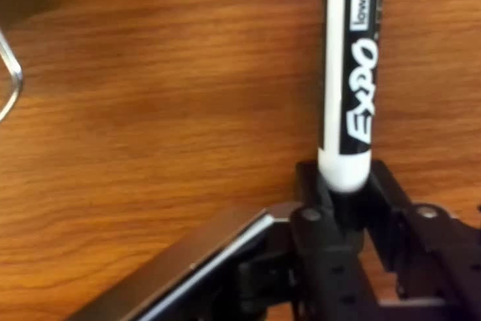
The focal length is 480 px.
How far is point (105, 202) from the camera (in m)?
0.189
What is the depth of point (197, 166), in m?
0.180
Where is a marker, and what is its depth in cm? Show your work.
Position in the image: (349, 58)
Endpoints: (324, 46), (378, 48)
Size in pixels = sqrt((378 - 324)^2 + (48 - 46)^2) = 54 px
Physical size ≈ 1.5 cm
Depth = focal length * physical size / size in pixels = 480 * 1.5 / 54 = 13.3 cm
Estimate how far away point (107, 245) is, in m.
0.197
